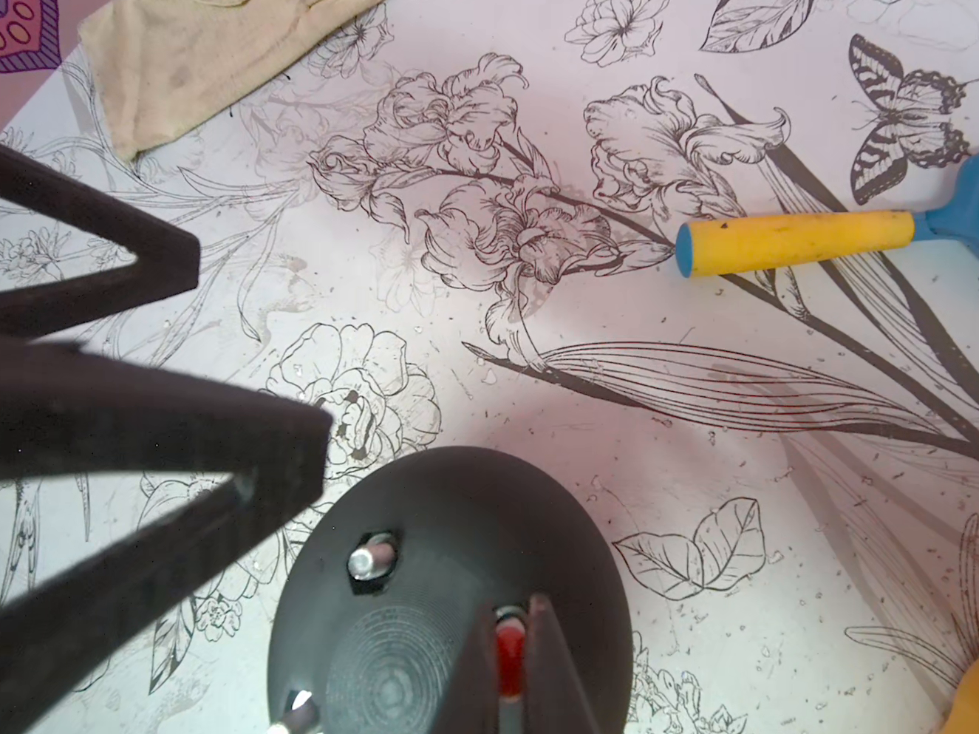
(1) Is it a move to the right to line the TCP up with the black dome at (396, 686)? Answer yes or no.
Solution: No
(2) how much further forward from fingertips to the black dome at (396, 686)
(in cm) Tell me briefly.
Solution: About 1 centimeter.
